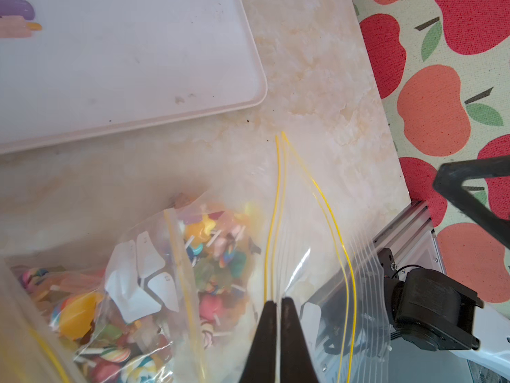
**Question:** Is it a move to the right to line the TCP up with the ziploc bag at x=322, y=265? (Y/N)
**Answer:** Y

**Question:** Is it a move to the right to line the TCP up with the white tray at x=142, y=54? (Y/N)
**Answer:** N

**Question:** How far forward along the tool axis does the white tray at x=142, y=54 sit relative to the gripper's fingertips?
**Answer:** 22.0 cm

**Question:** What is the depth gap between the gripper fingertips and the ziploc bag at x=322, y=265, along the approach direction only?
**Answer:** 20.5 cm

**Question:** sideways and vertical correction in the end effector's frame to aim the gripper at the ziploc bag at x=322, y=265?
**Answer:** right 7.8 cm / down 19.0 cm

